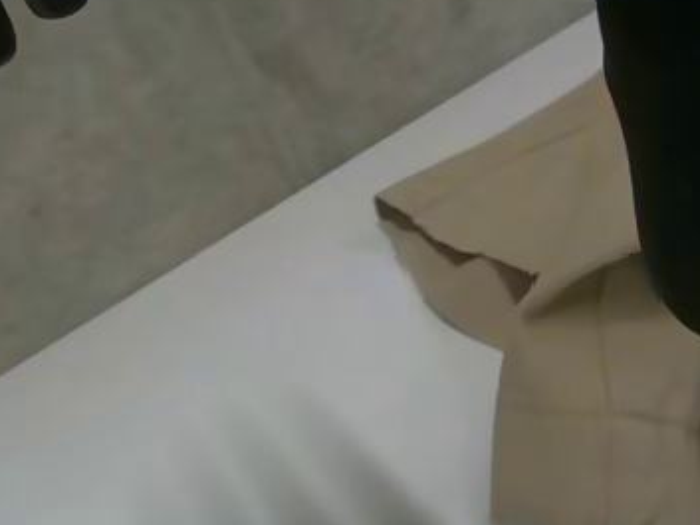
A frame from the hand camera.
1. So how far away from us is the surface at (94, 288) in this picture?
Roughly 63.2 centimetres.
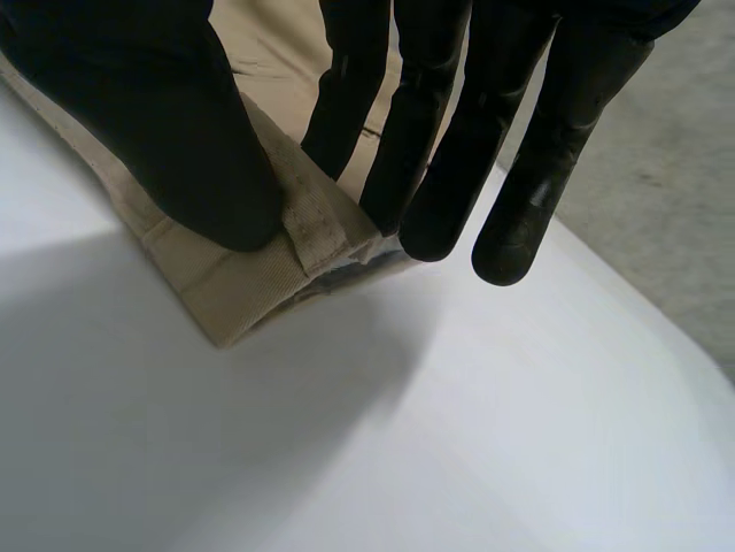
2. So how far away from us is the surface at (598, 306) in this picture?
Roughly 51.9 centimetres.
